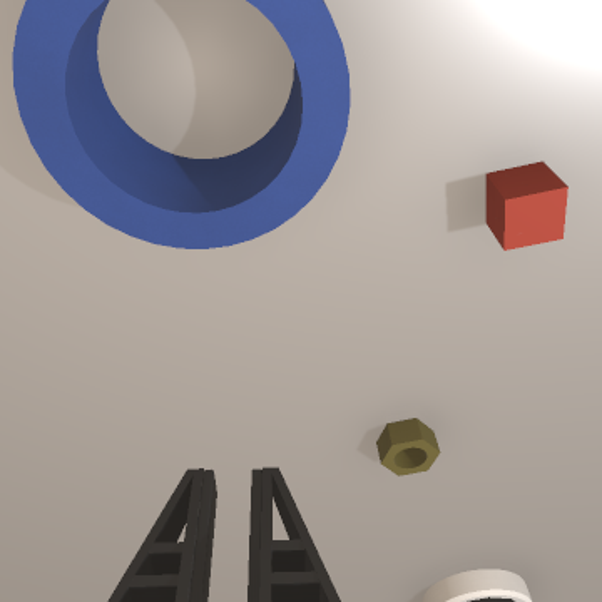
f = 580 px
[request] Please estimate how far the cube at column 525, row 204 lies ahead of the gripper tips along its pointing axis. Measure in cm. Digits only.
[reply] 14.5
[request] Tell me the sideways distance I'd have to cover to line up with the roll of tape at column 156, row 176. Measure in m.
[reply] left 0.038
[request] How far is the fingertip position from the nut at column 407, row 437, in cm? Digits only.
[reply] 25.4
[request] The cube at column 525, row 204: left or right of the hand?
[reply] right
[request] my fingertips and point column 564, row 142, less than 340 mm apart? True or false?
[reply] true
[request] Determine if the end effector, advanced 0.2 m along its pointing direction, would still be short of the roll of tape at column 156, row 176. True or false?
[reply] false
